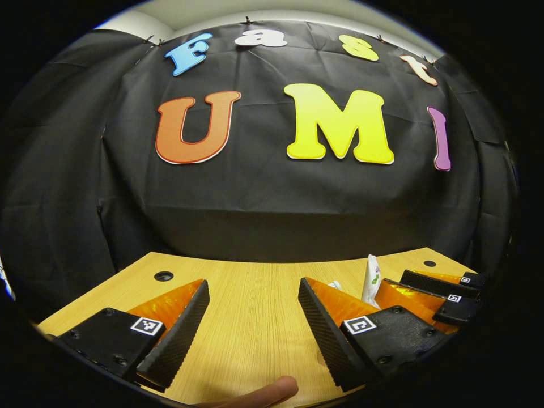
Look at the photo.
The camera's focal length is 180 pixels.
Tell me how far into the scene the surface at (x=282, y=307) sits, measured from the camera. 0.291 metres
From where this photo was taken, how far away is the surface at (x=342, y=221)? 0.492 metres
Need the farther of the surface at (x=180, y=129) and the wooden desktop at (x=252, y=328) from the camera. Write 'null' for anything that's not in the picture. the surface at (x=180, y=129)
